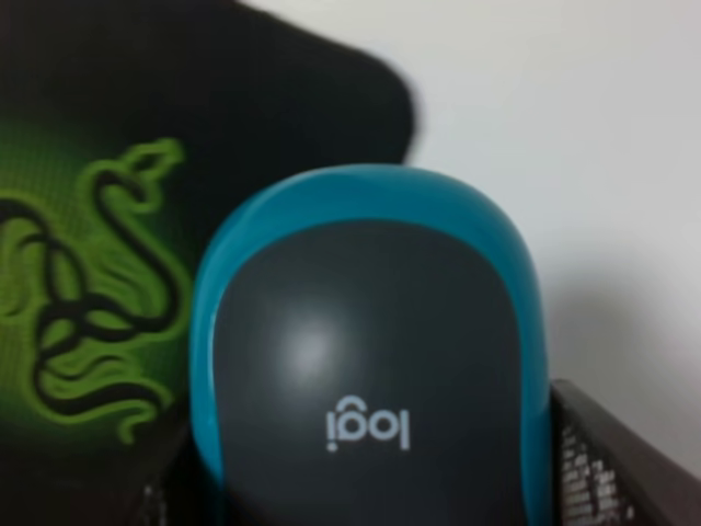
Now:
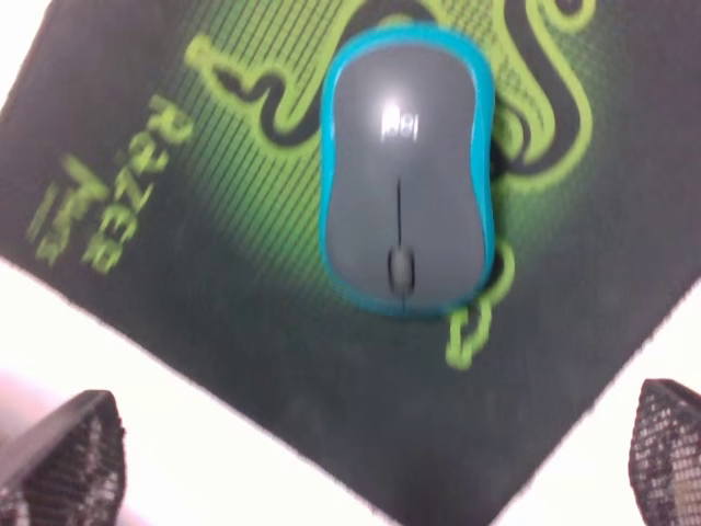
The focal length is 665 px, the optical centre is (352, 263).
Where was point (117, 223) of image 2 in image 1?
out of view
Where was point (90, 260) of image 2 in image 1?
out of view
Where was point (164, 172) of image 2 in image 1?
out of view
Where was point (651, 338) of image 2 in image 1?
hidden
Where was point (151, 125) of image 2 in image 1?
out of view
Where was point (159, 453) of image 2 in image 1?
out of view
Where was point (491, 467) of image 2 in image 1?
out of view
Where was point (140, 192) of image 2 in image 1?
out of view
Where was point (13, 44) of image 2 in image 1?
out of view
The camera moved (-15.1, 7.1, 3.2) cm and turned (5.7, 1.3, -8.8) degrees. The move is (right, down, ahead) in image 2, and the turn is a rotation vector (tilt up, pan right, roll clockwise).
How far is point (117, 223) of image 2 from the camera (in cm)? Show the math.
Match in image 1: out of view, so can't triangulate
Estimated depth ≈ 26.2 cm
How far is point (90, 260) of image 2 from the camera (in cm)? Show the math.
Match in image 1: out of view, so can't triangulate
Estimated depth ≈ 26.8 cm
